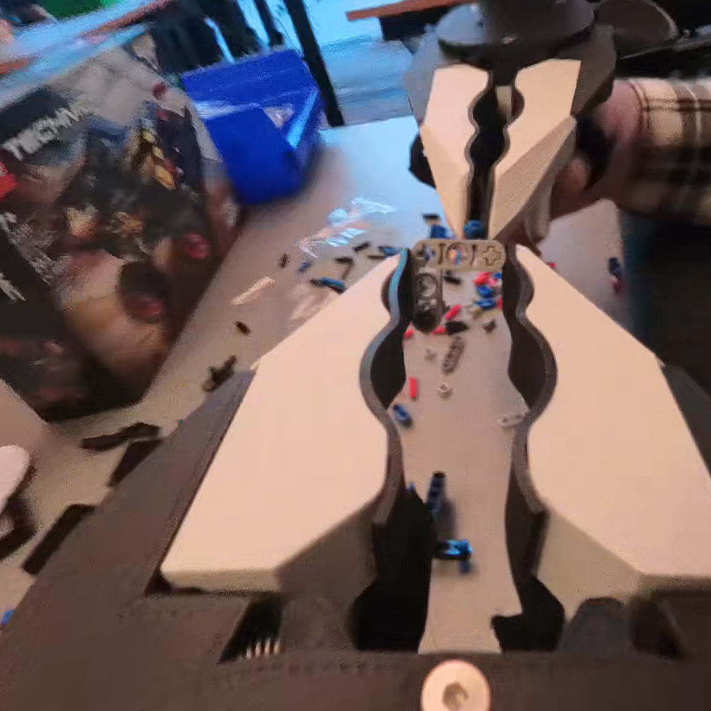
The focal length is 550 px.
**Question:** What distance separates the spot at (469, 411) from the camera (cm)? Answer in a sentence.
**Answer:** That's 32.2 cm.

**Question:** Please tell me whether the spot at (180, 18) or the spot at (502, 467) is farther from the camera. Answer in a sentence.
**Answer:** The spot at (180, 18) is further.

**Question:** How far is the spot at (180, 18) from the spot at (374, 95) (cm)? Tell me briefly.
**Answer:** Estimated: 95.7 cm.

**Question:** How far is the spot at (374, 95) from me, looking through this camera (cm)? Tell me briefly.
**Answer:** About 292.6 cm from the camera.

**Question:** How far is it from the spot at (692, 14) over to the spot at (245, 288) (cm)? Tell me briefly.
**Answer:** Approximately 178.5 cm.

